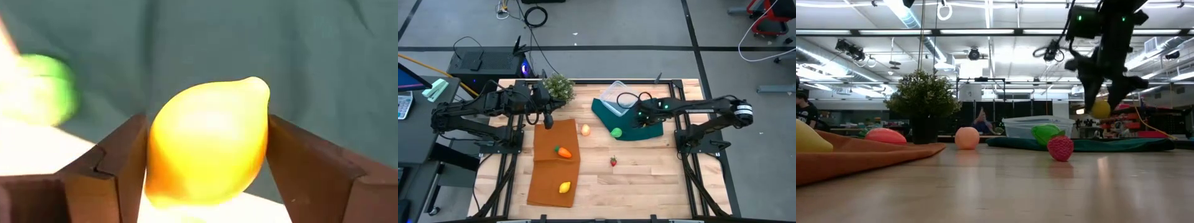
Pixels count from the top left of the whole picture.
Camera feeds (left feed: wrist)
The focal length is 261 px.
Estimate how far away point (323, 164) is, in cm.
7.0
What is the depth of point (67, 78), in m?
0.182
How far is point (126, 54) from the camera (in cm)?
19.1
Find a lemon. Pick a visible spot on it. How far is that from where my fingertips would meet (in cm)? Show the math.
Where the fingertips would meet: at (204, 126), depth ≈ 10.9 cm
Lemon: at (204, 144), depth ≈ 8.4 cm
Forward = object depth − fingertip depth = 8.4 − 10.9 = -2.5 cm
Right of the fingertips ≈ -0.2 cm
Down from the fingertips ≈ 0.2 cm
Straight-line distance = √(forward² + right² + down²) = √((-2.5)² + (-0.2)² + 0.2²) = 2.5 cm
